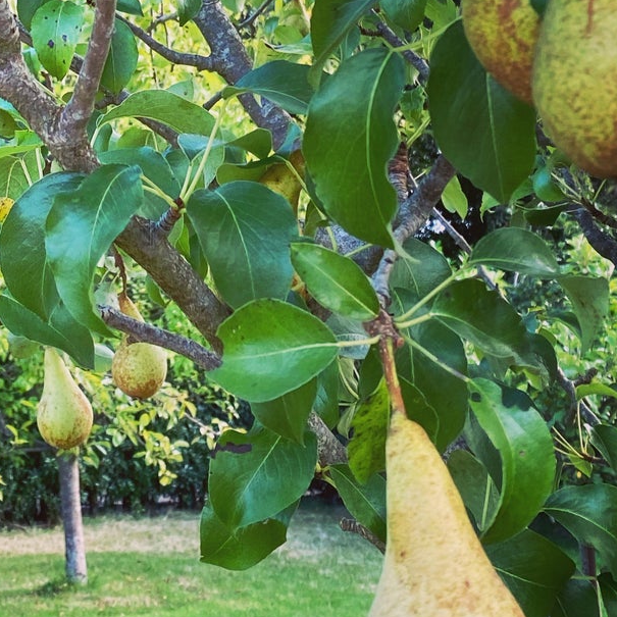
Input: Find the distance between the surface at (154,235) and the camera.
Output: 73.4 cm.
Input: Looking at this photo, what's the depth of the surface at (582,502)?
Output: 85.5 cm.
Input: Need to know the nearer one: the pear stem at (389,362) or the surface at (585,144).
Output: The surface at (585,144).
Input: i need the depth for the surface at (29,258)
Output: 69.9 cm.
